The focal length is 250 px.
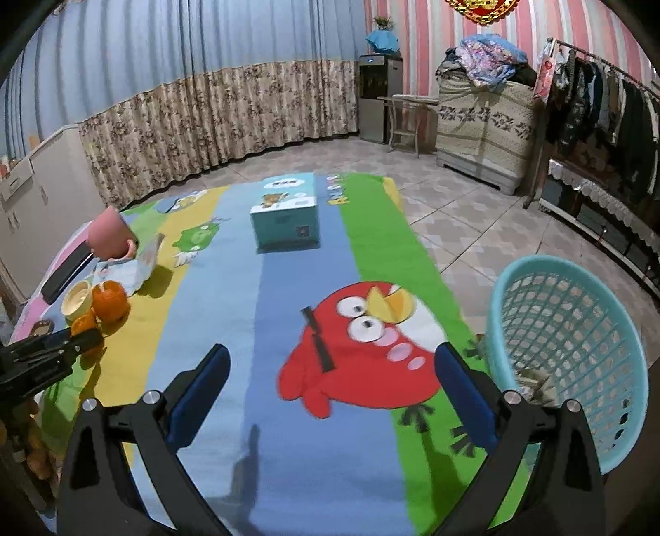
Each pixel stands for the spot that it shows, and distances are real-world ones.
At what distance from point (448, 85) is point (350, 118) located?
138.1cm

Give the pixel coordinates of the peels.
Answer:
(109,303)

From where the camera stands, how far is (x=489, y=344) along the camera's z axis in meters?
0.158

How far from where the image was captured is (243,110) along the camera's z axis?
1.913 meters

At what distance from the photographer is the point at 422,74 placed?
187.1cm

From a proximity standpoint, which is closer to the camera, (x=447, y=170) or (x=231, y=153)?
(x=447, y=170)

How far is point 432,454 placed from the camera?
0.115m

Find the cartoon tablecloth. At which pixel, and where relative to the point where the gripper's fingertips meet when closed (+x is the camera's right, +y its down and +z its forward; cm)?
(288,288), offset (-4.0, -2.0, 10.0)

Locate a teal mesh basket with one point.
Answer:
[565,351]

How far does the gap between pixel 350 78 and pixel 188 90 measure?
1.711m

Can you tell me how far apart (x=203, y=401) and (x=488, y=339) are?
18.8 cm

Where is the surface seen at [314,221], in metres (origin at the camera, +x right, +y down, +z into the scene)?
(-0.017, -0.052, 0.265)

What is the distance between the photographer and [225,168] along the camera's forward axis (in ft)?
6.910

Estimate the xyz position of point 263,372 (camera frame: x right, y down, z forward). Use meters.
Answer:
(-0.048, 0.073, 0.167)

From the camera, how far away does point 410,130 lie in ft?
7.216

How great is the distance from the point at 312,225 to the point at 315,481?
233mm

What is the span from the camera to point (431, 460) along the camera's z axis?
0.365 ft

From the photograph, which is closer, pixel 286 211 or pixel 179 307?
pixel 179 307

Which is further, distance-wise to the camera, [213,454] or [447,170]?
[447,170]

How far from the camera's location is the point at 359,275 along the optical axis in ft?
0.782
